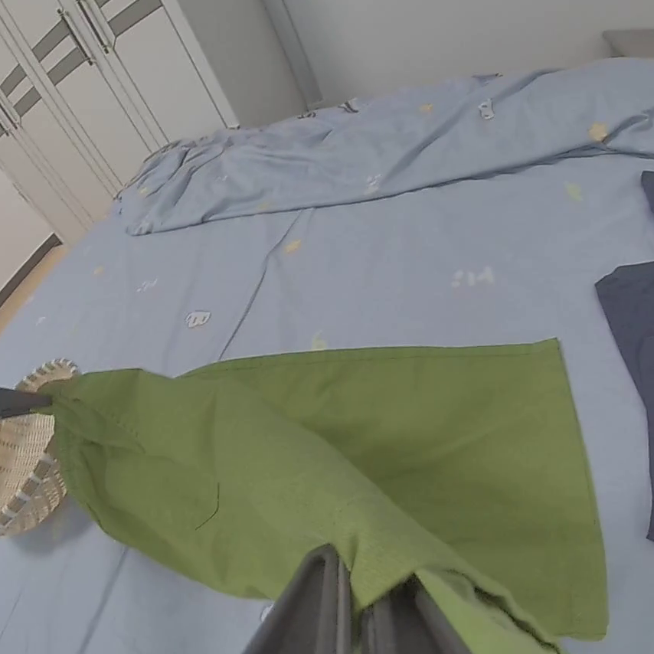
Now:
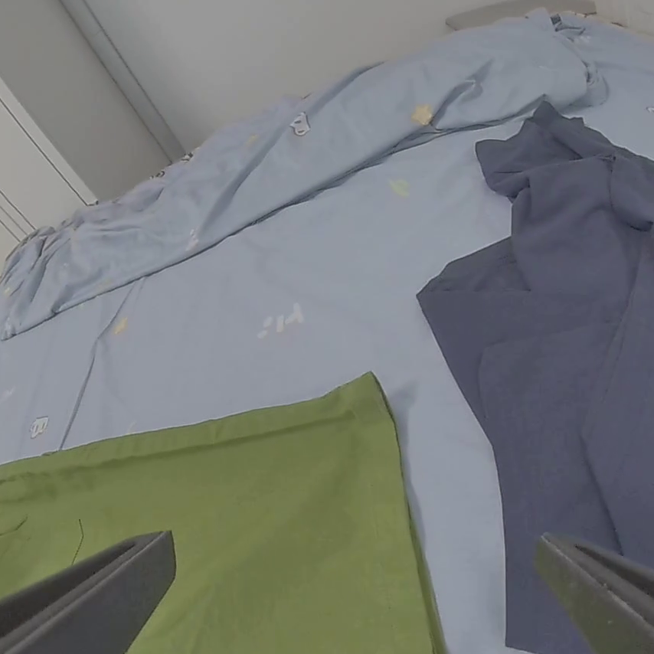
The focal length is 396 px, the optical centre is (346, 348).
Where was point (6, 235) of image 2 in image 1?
[136, 139]
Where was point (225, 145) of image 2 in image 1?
[401, 107]
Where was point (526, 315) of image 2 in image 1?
out of view
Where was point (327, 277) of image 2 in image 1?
[512, 251]
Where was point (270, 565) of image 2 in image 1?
[472, 459]
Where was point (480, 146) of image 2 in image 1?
[646, 176]
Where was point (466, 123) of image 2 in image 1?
[633, 150]
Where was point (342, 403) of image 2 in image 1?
[531, 357]
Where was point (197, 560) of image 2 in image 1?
[404, 449]
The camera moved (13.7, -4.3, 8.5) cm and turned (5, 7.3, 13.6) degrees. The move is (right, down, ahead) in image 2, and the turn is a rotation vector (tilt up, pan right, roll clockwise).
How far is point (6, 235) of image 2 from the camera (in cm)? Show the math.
Match in image 1: (136, 139)
Lens distortion: too large to triangulate
Depth by eye: about 118.4 cm
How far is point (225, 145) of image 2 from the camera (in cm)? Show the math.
Match in image 1: (401, 107)
Lens distortion: too large to triangulate
Depth by eye: about 69.4 cm
